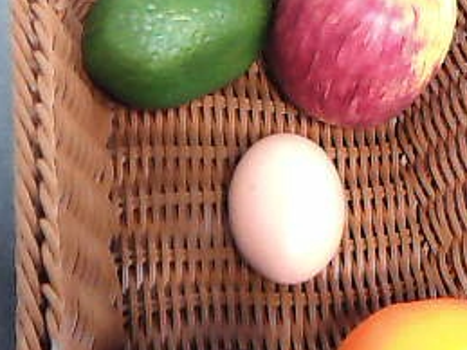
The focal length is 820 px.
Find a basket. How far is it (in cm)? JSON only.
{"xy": [134, 285], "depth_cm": 30.4}
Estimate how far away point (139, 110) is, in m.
0.34
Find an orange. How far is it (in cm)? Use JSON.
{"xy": [464, 347], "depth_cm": 25.3}
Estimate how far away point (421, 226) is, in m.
0.34
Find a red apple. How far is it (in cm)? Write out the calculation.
Location: (366, 9)
Edge pixels: (278, 5), (445, 56)
Size in the image = sqrt((445 - 278)**2 + (56 - 5)**2) = 175 px
True size ~ 6.8 cm
Depth = focal length * true size / size in the image = 820 * 6.8 / 175 = 31.9 cm
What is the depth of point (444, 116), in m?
0.35
